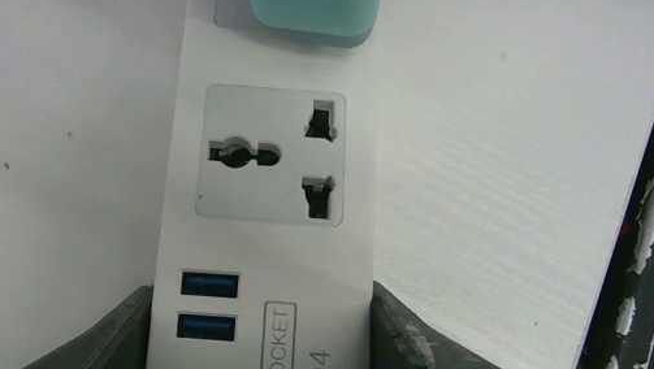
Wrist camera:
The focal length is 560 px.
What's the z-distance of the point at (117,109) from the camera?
17.1 centimetres
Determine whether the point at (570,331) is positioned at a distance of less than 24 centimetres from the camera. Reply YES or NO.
YES
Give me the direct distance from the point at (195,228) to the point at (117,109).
6.7 centimetres
